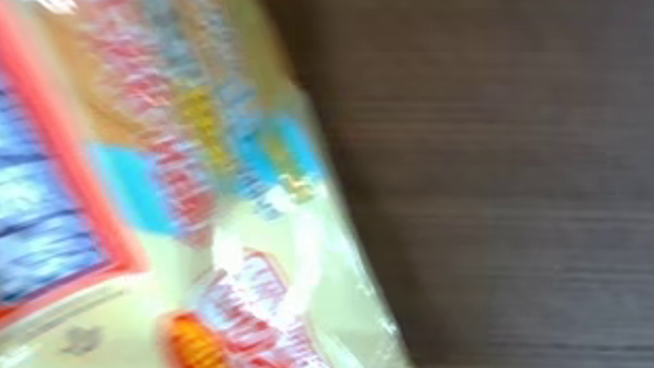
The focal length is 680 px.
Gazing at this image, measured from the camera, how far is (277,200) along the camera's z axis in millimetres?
151

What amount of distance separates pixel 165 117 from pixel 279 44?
34 mm

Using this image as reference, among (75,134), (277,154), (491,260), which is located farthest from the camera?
(491,260)

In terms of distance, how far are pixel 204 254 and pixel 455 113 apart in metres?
0.067

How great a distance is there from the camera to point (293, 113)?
153mm

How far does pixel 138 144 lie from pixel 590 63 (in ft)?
0.337

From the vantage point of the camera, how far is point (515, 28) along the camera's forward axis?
0.158m

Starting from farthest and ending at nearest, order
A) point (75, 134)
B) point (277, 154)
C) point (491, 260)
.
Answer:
1. point (491, 260)
2. point (277, 154)
3. point (75, 134)

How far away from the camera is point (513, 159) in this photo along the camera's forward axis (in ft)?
0.553

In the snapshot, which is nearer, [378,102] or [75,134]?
[75,134]

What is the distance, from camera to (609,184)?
0.570 feet

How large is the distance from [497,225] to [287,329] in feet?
0.191

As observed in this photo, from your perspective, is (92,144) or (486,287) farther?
(486,287)

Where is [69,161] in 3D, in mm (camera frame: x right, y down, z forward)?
(-52, -5, 130)

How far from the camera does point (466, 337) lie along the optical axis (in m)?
0.184

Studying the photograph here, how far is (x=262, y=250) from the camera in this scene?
152 mm

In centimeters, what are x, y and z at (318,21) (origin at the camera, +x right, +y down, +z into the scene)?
(-0.2, -3.6, 15.2)

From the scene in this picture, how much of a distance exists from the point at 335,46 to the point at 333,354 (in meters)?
0.072

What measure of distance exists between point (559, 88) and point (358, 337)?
7.4cm

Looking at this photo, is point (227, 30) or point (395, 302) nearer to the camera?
point (227, 30)

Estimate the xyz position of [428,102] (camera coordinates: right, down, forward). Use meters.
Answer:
(0.023, -0.019, 0.162)

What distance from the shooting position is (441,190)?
16.9 cm

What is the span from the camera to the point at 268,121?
14.8 cm
